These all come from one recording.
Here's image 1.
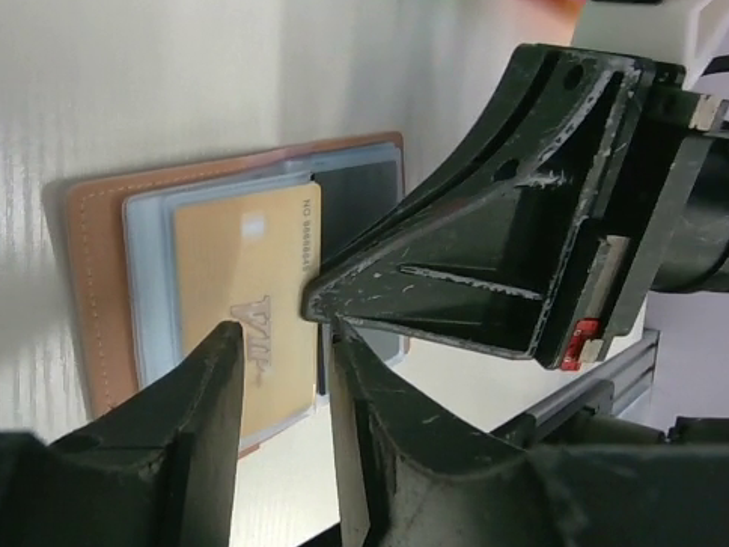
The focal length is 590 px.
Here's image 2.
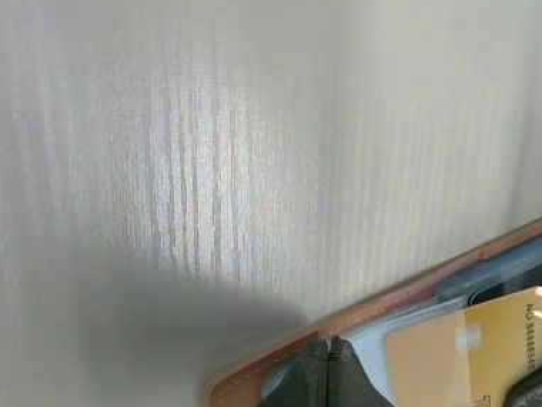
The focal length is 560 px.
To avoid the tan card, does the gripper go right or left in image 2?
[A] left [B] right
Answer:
[A]
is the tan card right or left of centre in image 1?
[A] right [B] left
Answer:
[B]
